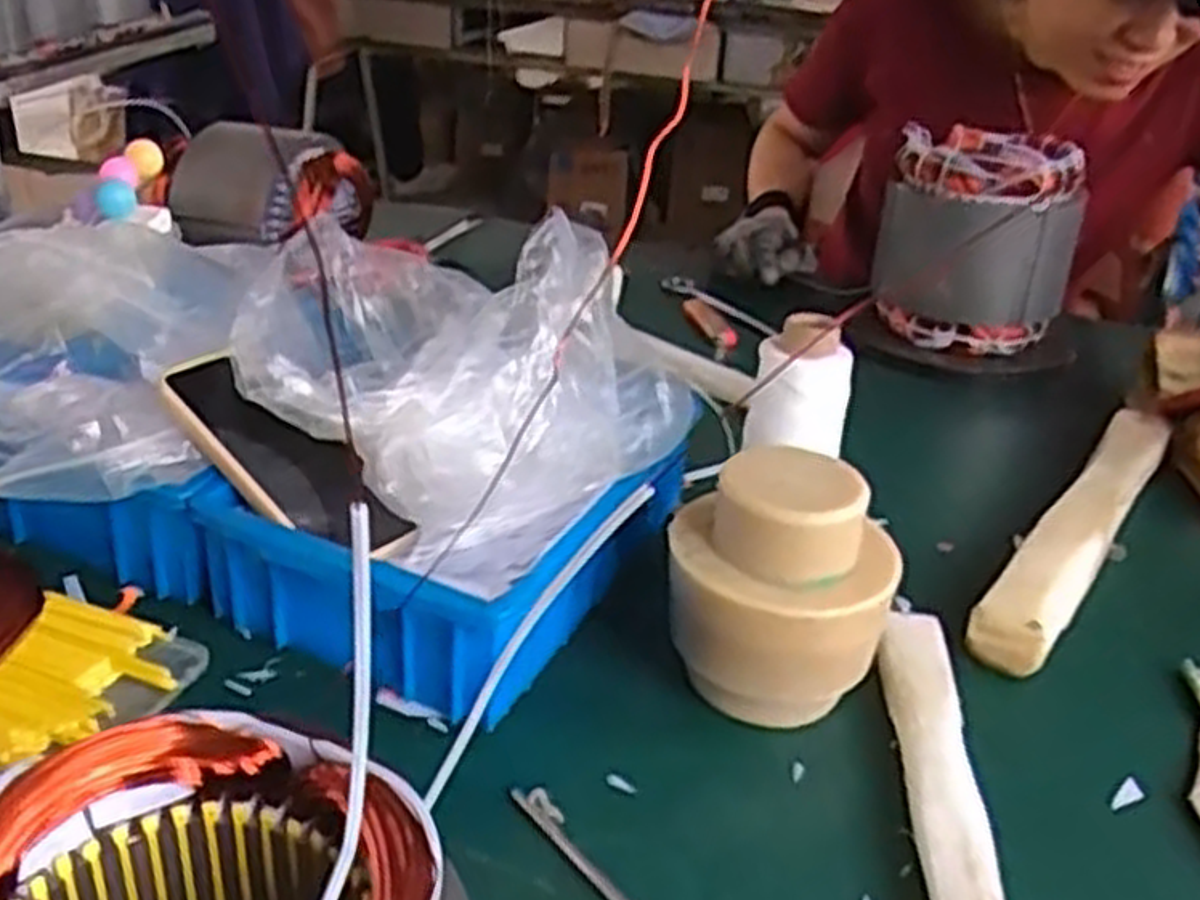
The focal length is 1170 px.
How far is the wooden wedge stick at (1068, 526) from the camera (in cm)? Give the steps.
Edges: (1156, 414), (989, 668)
Actual size: about 19.5 cm
Size in pixels = sqrt((1156 - 989)^2 + (668 - 414)^2) = 304 px
Distance = focal length * actual size / size in pixels = 1170 * 19.5 / 304 = 75.0 cm
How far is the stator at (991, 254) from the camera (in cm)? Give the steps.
Edges: (976, 130), (976, 356)
Actual size: about 19.9 cm
Size in pixels = 356 - 130 = 226 px
Distance = focal length * actual size / size in pixels = 1170 * 19.9 / 226 = 103.0 cm
